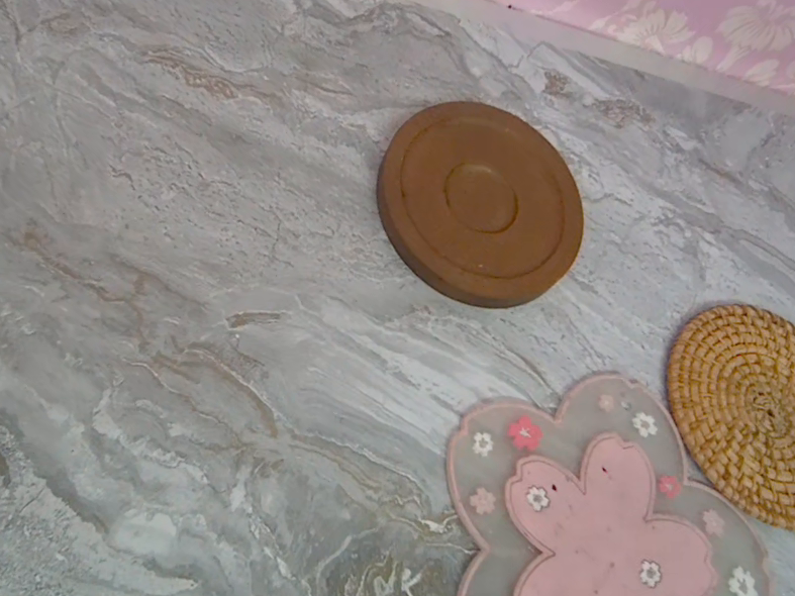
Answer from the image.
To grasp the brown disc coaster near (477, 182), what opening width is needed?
Edge to edge, the brown disc coaster near (477, 182) spans 10.8 cm.
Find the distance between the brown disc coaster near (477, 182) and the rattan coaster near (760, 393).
Taking depth into account, the brown disc coaster near (477, 182) and the rattan coaster near (760, 393) are 17.4 cm apart.
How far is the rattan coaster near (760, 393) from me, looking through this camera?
Measured from the camera, the rattan coaster near (760, 393) is 34.4 cm away.
